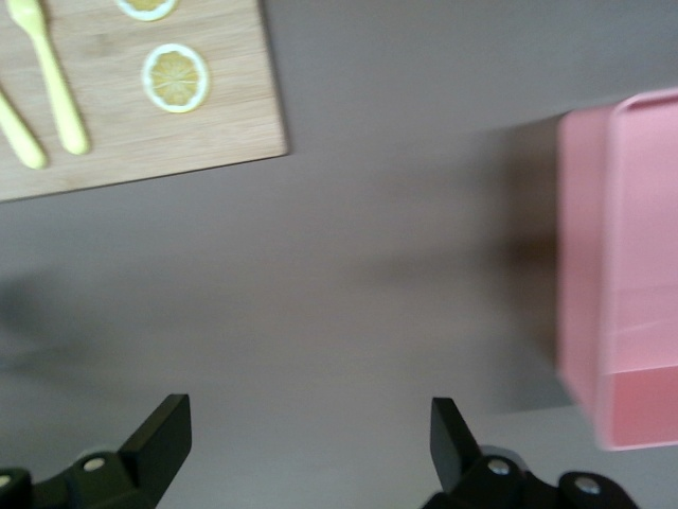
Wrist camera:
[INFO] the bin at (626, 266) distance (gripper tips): 41.8 cm
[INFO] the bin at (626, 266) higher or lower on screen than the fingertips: higher
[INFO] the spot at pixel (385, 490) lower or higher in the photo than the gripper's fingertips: lower
